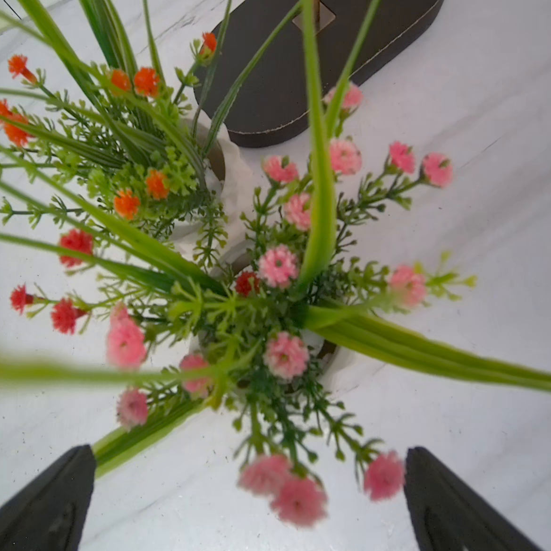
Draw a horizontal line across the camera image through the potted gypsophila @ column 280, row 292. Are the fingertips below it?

Yes.

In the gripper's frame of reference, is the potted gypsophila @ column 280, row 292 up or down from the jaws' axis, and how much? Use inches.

It's 2 inches up.

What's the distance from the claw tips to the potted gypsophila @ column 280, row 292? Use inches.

It measures 2 inches.

